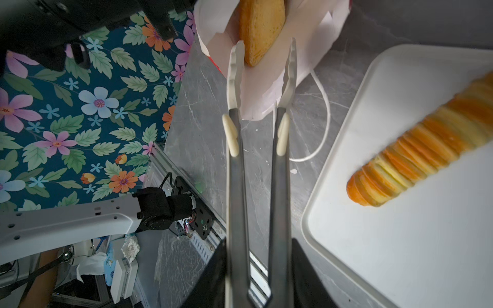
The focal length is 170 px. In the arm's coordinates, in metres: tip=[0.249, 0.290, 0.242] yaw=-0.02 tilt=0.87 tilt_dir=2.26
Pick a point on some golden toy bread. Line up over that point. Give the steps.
Golden toy bread: pixel (456, 130)
Where the gripper would land: (256, 247)
Error right in the picture ≈ 0.121 m
Error up in the picture ≈ 0.081 m
Picture right, in the arm's axes = (cos(yaw), sin(yaw)) = (cos(-0.02), sin(-0.02)) = (1.000, -0.020)
Picture up, in the arm's axes = (-sin(yaw), cos(yaw)) = (0.020, 1.000)
Move = error right × picture right + error up × picture up = 0.121 × (1.000, -0.020) + 0.081 × (0.020, 1.000) = (0.123, 0.079) m
New position = tip + move = (0.249, 0.290) + (0.123, 0.079) = (0.372, 0.369) m
Distance to move = √(0.123² + 0.079²) = 0.146 m
Already lined up (within 0.02 m)? 0.146 ≥ 0.02, so no
